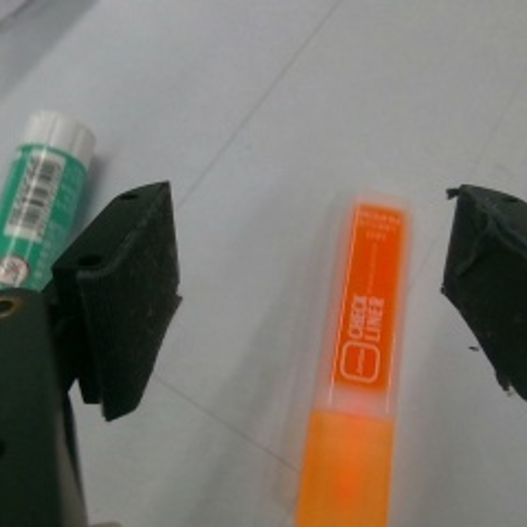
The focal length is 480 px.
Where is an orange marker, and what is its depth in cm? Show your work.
Position in the image: (350, 433)
Edges: (322, 362), (396, 368)
Span in pixels = sqrt((396 - 322)^2 + (368 - 362)^2) = 74 px
True span: about 2.4 cm
Depth = focal length * true span / span in pixels = 480 * 2.4 / 74 = 15.6 cm
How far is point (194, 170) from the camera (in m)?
0.191
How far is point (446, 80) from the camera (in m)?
0.212
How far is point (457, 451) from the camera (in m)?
0.158
